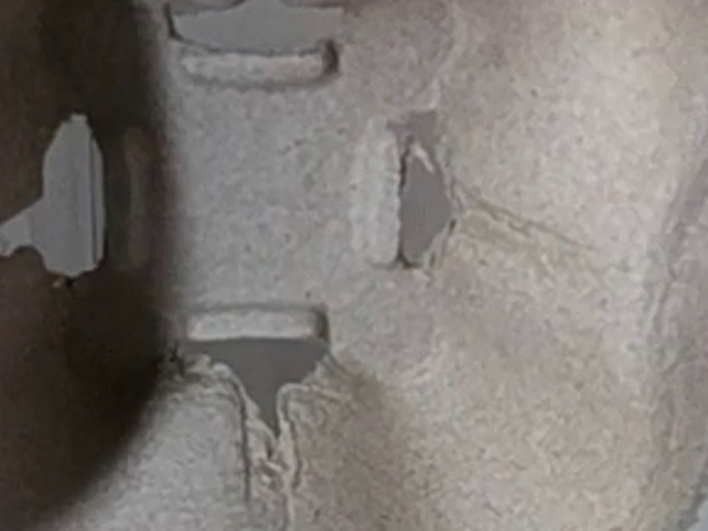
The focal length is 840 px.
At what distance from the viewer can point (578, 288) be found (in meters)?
0.09

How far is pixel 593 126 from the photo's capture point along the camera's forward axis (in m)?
0.08

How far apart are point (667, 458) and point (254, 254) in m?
0.06

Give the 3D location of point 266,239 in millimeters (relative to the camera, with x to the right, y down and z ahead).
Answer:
(-11, -3, 106)

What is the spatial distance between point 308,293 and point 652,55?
2.10 inches

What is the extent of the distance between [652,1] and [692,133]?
1.3 cm

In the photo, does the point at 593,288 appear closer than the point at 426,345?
Yes

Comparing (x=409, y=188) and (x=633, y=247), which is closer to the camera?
(x=633, y=247)

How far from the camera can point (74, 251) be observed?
0.10m

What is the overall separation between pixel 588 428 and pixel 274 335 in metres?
0.04

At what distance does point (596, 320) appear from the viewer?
0.282ft

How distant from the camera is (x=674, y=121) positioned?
0.250ft

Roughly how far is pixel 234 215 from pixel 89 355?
1.01 inches

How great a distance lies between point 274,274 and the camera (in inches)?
4.24

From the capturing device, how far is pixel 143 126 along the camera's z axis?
10.0 centimetres

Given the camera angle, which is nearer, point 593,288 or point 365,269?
point 593,288

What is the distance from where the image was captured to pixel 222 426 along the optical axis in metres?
0.10

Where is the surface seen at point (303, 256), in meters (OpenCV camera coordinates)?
(-0.007, -0.001, 0.108)

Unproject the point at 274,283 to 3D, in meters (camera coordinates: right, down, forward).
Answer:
(-0.010, 0.002, 0.108)

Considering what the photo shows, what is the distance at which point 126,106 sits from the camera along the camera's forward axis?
3.88 inches

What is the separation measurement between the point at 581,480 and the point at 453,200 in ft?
0.12
